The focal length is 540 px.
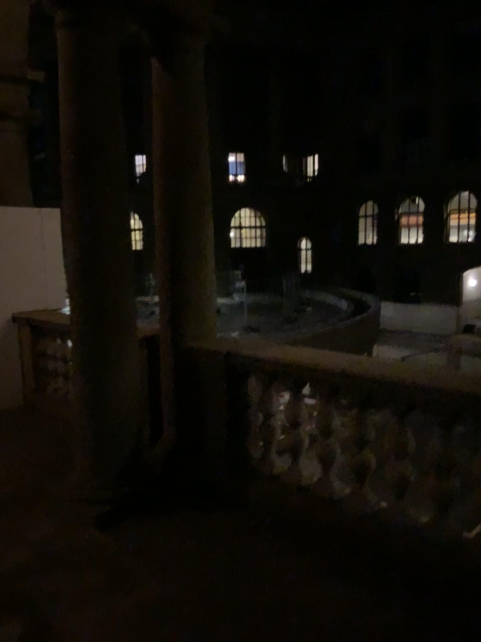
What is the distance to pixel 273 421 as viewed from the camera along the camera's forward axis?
3.24m

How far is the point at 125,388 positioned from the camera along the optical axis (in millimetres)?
3359

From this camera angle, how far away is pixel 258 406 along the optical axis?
3385 mm

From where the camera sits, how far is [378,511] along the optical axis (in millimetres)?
2781

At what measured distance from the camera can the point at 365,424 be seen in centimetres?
280

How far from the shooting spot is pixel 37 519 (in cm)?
323

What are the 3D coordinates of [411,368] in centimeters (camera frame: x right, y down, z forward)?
(81, 26, 254)

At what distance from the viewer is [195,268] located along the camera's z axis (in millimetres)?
3660

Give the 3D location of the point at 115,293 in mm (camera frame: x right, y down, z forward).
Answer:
(-739, -122, 3197)

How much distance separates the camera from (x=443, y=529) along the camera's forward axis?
2.55 m

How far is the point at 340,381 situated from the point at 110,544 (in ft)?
5.05

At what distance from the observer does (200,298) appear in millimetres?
3691

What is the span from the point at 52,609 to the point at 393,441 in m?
1.78

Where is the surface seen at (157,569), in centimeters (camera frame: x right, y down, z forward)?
(-41, 128, 269)
